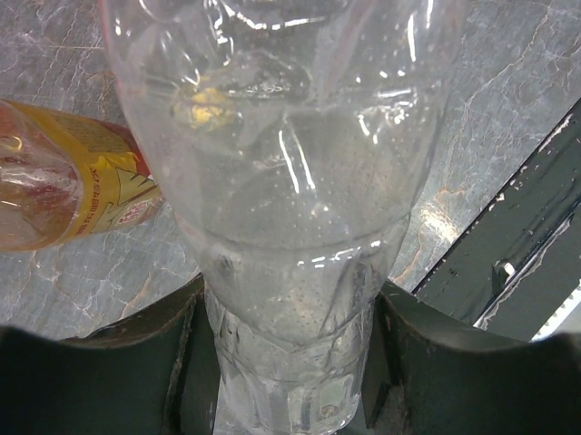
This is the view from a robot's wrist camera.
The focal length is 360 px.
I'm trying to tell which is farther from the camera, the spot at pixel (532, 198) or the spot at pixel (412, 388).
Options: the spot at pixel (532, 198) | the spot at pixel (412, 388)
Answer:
the spot at pixel (532, 198)
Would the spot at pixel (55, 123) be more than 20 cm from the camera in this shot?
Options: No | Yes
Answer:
No
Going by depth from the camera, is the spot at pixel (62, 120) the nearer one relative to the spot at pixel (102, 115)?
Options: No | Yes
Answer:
Yes
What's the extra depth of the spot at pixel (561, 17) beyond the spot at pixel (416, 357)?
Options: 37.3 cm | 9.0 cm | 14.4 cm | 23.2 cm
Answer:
23.2 cm
